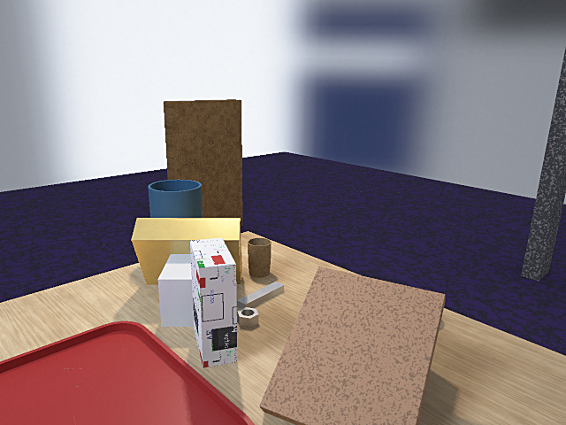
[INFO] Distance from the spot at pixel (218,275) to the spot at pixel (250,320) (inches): 5
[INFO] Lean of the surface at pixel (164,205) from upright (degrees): 0
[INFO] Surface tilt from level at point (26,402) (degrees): 0
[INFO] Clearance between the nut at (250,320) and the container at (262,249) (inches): 5
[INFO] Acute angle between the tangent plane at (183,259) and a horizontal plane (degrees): 0
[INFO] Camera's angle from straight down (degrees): 73
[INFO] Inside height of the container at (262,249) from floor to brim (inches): 2
